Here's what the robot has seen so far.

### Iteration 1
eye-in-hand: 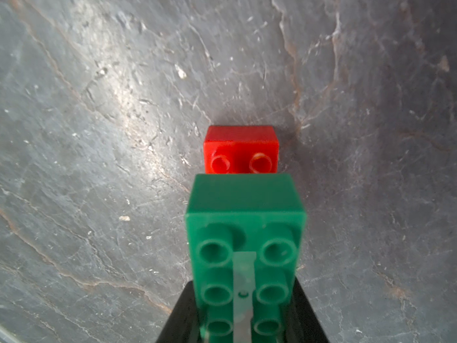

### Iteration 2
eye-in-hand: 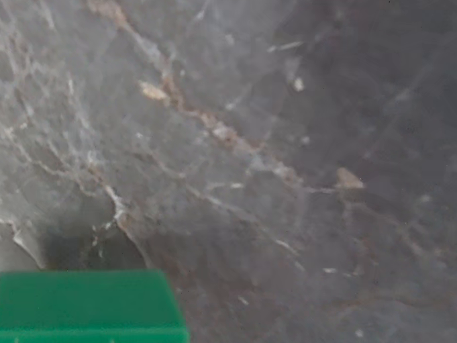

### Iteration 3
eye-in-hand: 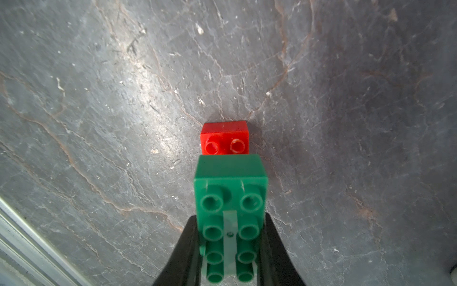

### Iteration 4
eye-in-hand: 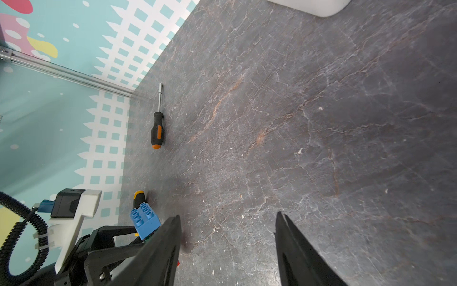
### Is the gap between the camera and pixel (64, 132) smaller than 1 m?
yes

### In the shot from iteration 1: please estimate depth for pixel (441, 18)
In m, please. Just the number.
0.127

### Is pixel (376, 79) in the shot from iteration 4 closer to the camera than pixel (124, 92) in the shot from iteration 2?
no

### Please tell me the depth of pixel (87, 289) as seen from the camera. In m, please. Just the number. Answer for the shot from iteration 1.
0.205

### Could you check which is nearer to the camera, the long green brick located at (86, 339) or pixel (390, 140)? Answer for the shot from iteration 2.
long green brick located at (86, 339)

